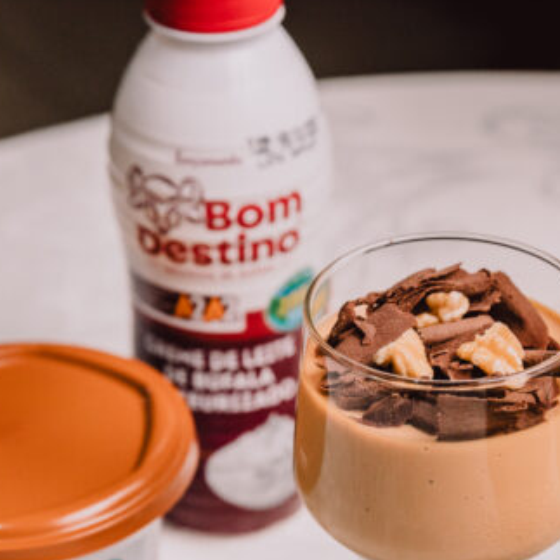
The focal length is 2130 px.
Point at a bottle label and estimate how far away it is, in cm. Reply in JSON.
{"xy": [224, 299], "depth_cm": 65.7}
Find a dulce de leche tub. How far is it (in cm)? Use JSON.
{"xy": [23, 519], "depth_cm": 58.3}
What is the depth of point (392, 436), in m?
0.531
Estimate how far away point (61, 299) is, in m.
0.815
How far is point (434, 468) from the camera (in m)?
0.530
